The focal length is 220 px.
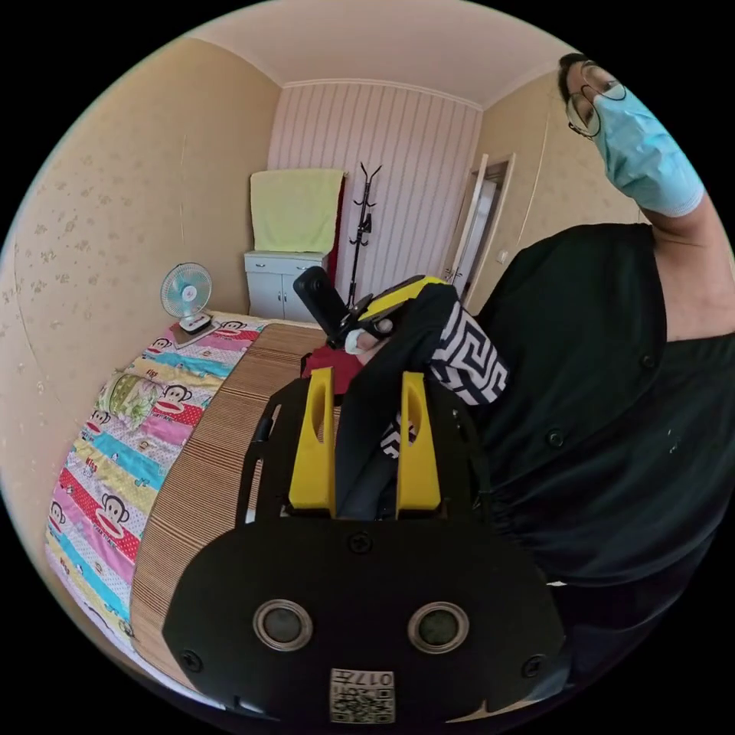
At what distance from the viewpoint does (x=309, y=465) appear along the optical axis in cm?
7.2

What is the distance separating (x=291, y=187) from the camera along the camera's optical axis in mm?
1511

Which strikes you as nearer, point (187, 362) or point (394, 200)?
point (187, 362)

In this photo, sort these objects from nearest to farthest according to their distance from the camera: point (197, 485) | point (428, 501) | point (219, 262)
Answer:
point (428, 501), point (197, 485), point (219, 262)

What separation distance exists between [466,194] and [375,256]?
4.124ft

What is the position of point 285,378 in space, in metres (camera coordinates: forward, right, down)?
(1.018, -0.420, 0.014)

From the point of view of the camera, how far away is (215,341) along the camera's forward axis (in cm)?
112.5

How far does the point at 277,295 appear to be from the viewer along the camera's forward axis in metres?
2.066

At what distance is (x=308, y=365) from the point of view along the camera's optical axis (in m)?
0.980

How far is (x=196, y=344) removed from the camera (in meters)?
1.072

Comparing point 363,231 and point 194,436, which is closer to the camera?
point 194,436

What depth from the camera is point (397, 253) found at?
7.185ft

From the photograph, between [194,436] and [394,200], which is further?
[394,200]

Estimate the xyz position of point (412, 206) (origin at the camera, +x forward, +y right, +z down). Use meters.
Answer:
(1.856, 0.444, -1.792)

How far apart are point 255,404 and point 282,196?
6.613 ft

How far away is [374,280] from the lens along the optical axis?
238.2cm

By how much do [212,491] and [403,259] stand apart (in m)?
2.571

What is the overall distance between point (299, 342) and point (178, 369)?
2.427ft

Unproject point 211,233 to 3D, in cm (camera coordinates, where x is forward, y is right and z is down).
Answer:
(127.8, -133.1, -118.6)

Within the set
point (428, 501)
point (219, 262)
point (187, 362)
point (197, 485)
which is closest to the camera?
point (428, 501)

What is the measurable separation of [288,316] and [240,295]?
0.579 metres

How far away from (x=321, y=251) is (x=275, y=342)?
1273 millimetres

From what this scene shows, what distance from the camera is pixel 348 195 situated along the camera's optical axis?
174.2cm
